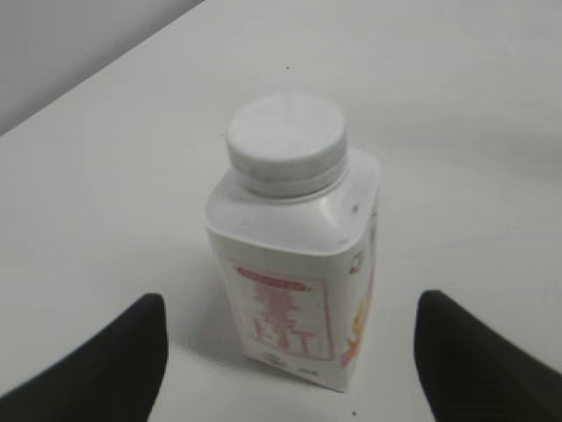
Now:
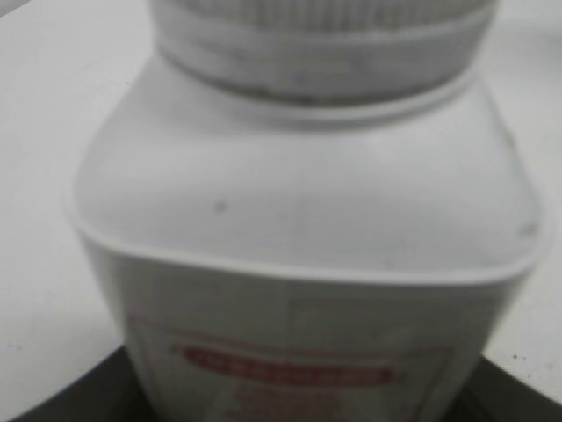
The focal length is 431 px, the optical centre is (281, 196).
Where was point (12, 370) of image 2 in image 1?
[300, 75]
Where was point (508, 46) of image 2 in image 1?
out of view
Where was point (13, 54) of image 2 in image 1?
out of view
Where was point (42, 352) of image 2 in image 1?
[311, 72]
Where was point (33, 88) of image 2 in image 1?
out of view
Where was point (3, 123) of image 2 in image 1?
out of view
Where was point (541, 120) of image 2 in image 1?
out of view
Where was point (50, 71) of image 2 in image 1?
out of view
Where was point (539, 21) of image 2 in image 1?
out of view
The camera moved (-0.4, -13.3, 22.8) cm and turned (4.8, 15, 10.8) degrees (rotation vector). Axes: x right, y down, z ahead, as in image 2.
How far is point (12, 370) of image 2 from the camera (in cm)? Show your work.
Match in image 1: (300, 75)
Lens distortion: small
With the camera's turn undone = (300, 75) rotated by (-4.8, -15, -10.8) degrees = (167, 119)
Shift in y = 119 - 370 = -251 px
Pixels from centre = 119 - 196 = -77 px
Depth = (focal length · move down - pixels from centre · move ahead) / shift = (431 · (-13.3) - (-77) · 22.8) / (-251) = (-5732.3 - (-1755.6)) / (-251) = -3976.7 / (-251) = 15.8 cm
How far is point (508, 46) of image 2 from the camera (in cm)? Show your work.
Match in image 1: out of view, so can't triangulate
Depth ≈ 34.9 cm
